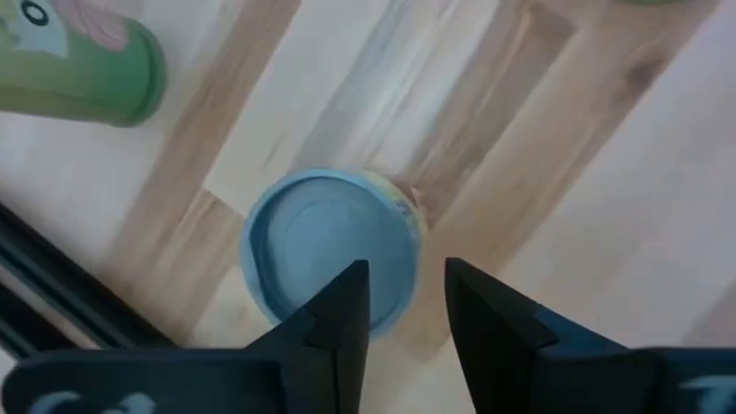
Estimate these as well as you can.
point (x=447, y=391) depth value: 0.213 m
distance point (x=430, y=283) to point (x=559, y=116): 0.108 m
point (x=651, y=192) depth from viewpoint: 0.179 m
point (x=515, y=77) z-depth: 0.185 m
